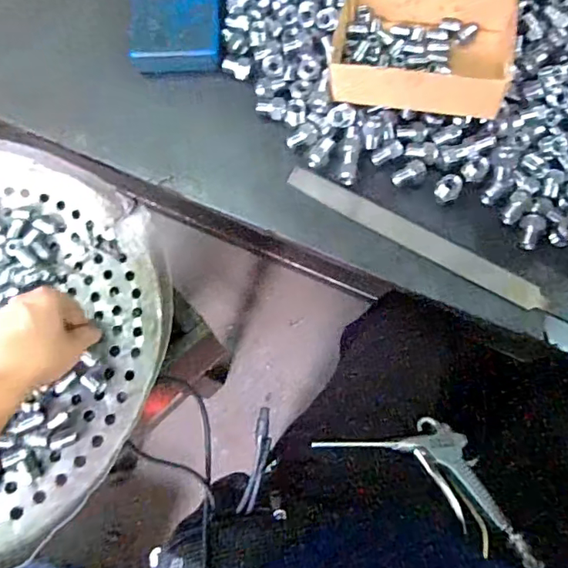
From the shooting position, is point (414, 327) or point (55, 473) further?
point (414, 327)

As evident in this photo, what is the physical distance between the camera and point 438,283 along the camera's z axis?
1.532 feet

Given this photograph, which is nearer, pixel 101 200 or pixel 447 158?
pixel 447 158

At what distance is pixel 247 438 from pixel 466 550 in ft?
1.771

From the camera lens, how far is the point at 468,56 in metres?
0.470

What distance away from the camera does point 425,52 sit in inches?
18.13

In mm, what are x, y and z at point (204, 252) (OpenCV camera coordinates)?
(-163, -72, 1074)

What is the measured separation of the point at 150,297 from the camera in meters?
0.517

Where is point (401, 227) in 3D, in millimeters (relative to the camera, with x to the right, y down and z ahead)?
(111, -55, 471)

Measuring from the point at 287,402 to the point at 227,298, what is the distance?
0.837 feet

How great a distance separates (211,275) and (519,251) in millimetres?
732

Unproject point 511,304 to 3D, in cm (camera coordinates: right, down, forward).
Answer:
(20.6, 1.7, 45.3)

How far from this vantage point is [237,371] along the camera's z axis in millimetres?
1028

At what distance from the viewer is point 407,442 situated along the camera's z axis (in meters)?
0.566

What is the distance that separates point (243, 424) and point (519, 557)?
58.3 cm

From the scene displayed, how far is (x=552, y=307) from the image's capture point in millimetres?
450

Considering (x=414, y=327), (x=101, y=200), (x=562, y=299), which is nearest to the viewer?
(x=562, y=299)

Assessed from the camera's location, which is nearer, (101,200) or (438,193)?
(438,193)

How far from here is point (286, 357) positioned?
1.035 metres

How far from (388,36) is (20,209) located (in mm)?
416

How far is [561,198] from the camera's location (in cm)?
46.1

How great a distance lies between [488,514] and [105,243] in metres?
0.469

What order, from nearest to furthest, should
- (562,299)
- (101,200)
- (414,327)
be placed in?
(562,299), (101,200), (414,327)
